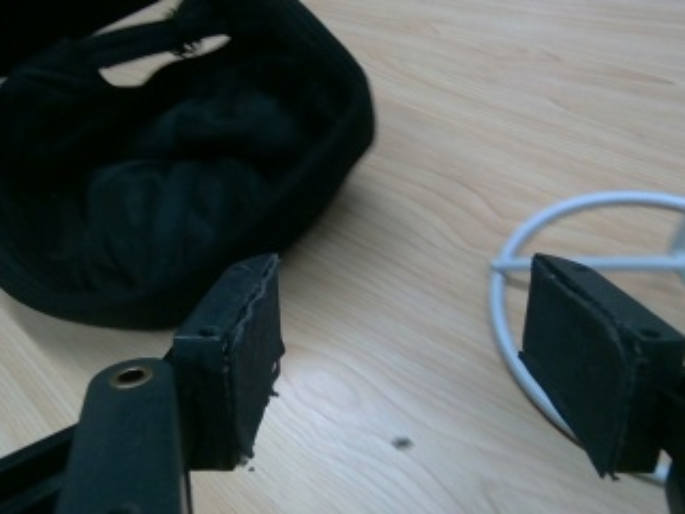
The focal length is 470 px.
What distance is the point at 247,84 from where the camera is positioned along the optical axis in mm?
254

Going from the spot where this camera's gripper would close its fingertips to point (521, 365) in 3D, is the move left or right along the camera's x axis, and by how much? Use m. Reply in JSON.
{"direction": "right", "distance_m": 0.053}

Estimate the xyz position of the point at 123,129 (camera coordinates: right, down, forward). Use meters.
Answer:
(-0.126, -0.073, 0.272)

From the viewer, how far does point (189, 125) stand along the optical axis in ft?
0.822

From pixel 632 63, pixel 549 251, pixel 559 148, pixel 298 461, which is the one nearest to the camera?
pixel 298 461

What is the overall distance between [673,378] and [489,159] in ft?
0.669

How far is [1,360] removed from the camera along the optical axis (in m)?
0.218

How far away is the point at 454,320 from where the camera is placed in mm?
192

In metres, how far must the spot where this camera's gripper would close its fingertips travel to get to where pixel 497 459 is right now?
0.083

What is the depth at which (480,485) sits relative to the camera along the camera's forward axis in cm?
15.0

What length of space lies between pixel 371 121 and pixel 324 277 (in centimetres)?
7.3

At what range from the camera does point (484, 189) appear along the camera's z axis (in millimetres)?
240

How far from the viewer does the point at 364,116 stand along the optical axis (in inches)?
7.53

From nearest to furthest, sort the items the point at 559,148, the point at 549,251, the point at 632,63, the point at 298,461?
the point at 298,461 < the point at 549,251 < the point at 559,148 < the point at 632,63

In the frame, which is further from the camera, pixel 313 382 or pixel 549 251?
pixel 549 251

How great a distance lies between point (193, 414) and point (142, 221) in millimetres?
181

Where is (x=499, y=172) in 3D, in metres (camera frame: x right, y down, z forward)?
(0.085, -0.045, 0.246)

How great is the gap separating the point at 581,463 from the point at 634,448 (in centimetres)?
9.3

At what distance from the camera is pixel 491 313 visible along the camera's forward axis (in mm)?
187

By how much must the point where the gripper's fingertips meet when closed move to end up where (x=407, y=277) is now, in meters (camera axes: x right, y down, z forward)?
(0.016, 0.001, 0.099)

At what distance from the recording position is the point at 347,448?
0.542 ft

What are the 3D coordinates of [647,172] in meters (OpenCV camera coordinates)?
(0.155, -0.043, 0.229)

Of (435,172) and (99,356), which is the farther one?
(435,172)

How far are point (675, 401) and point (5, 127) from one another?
12.02 inches

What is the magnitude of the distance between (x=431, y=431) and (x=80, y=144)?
0.241 metres

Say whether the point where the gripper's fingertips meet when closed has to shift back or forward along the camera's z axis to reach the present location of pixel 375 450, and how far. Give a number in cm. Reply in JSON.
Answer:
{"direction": "forward", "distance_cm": 5.1}

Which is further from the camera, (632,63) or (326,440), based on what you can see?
(632,63)
